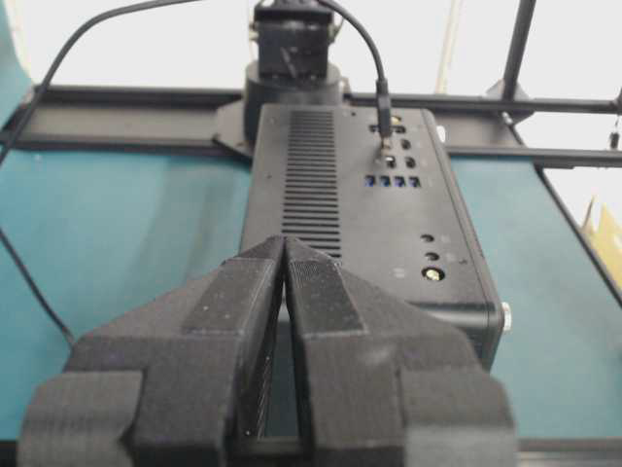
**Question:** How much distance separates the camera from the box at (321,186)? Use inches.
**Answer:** 13.7

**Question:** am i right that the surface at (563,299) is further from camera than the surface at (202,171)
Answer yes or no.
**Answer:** no

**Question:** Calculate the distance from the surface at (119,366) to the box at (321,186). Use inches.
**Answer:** 11.4

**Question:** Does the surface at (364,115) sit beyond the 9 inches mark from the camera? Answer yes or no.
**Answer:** yes

